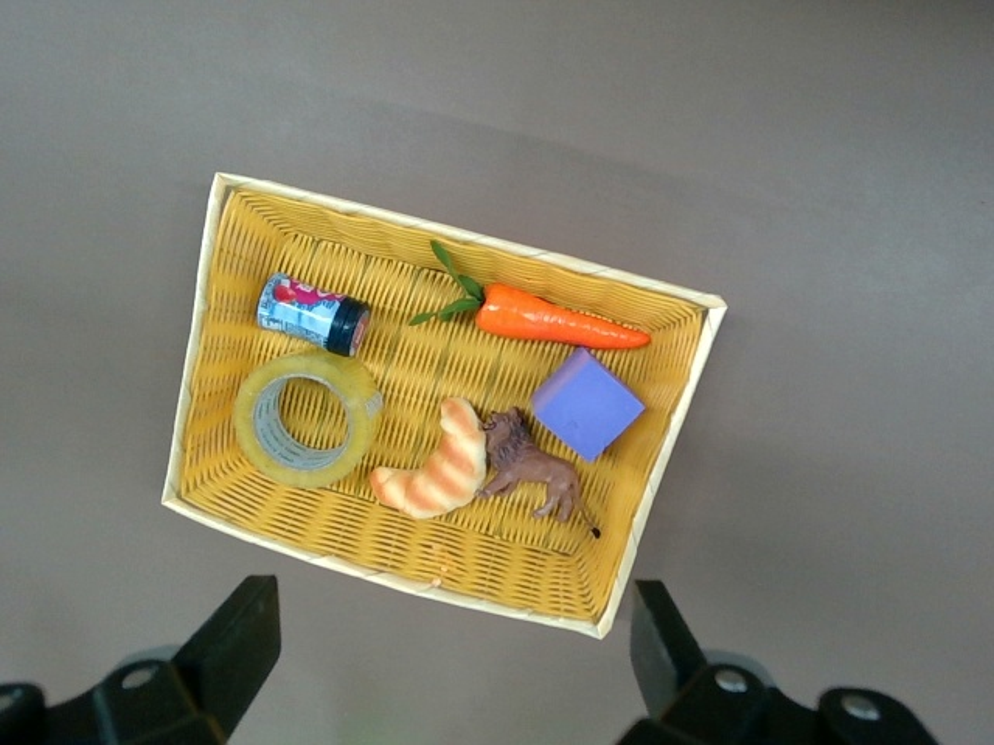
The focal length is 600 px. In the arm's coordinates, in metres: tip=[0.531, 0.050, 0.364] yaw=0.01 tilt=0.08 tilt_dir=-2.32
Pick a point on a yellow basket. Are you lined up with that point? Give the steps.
Yellow basket: pixel (201, 332)
Going straight down, the gripper lands at: (506, 373)
Error right in the picture ≈ -0.237 m
Error up in the picture ≈ 0.042 m
Picture right, in the arm's axes = (cos(yaw), sin(yaw)) = (cos(0.01), sin(0.01)) = (1.000, 0.010)
Picture up, in the arm's axes = (-sin(yaw), cos(yaw)) = (-0.010, 1.000)
Move = error right × picture right + error up × picture up = -0.237 × (1.000, 0.010) + 0.042 × (-0.010, 1.000) = (-0.237, 0.040) m
Goal = tip + move = (0.531, 0.050) + (-0.237, 0.040) = (0.294, 0.090) m
Distance to move = √((-0.237)² + 0.040²) = 0.240 m
Lined up (within 0.02 m)? 0.240 ≥ 0.02, so no
